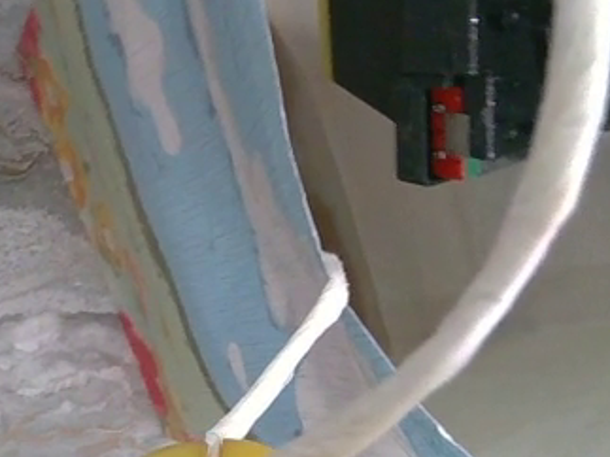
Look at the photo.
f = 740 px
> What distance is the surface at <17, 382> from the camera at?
Roughly 328 mm.
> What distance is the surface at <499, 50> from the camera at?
Roughly 147 mm.
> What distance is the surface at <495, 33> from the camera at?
Roughly 145 mm.
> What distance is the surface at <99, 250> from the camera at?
Roughly 339 mm.
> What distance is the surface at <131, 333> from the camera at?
Roughly 349 mm.
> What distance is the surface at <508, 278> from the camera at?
Roughly 63 mm.
